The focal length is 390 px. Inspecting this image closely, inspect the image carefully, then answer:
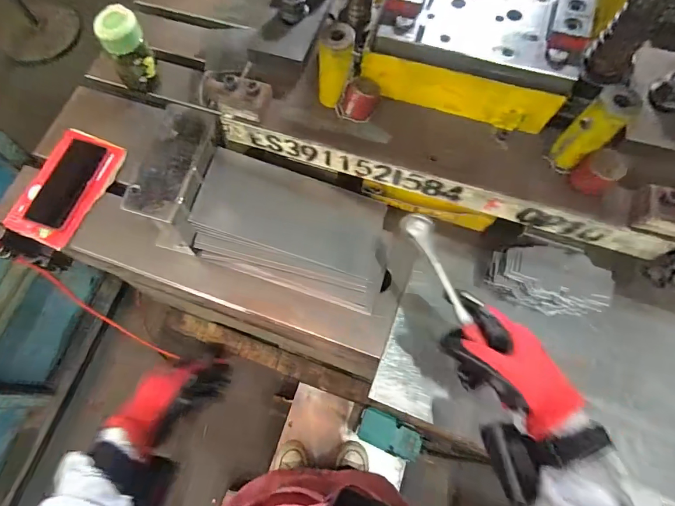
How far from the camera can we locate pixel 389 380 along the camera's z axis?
540mm

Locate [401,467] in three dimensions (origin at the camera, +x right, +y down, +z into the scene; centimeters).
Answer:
(19.3, 67.4, 125.9)

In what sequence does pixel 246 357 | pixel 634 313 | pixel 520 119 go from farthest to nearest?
pixel 246 357 > pixel 634 313 > pixel 520 119

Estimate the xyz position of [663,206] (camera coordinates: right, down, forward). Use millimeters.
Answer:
(342, -49, 463)

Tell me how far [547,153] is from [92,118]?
71.5cm

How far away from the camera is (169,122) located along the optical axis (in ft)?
1.70

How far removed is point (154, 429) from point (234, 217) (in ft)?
1.00

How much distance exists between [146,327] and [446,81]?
1.46 metres

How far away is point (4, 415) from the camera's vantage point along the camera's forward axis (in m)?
1.08

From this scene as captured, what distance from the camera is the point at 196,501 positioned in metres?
1.17

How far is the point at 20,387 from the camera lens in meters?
1.18

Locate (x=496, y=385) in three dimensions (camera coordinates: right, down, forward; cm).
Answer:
(14.8, 12.6, 39.3)

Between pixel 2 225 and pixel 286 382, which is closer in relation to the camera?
pixel 2 225

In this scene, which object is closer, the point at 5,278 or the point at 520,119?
the point at 520,119

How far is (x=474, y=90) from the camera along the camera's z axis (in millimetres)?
493

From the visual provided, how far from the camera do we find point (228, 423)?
126.7 cm

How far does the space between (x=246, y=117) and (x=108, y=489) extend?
44.1 centimetres

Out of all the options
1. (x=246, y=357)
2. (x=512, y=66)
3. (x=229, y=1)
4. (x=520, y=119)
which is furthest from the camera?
(x=246, y=357)

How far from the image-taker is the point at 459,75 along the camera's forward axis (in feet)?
1.61

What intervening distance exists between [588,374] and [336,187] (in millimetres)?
424

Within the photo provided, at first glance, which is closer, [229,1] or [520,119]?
[520,119]

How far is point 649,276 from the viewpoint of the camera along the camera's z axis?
62.0 centimetres

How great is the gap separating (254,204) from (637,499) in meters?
0.62
